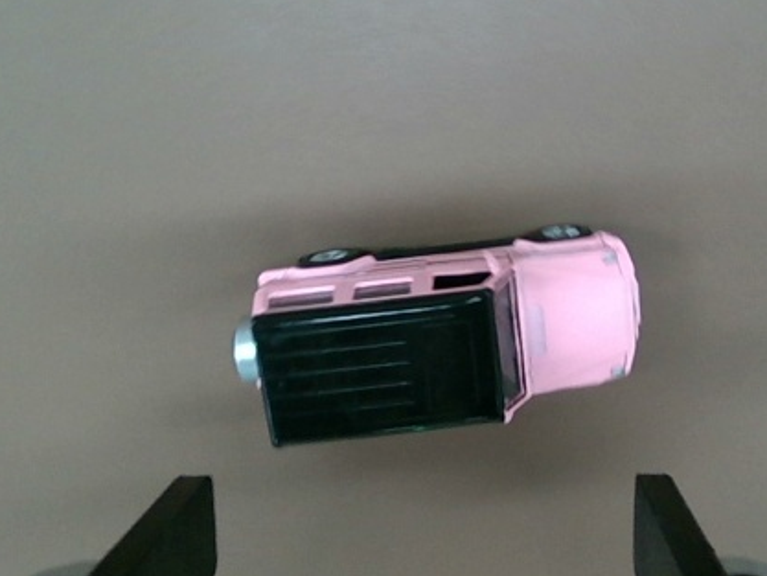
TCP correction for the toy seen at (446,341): 0.003 metres right, 0.024 metres up
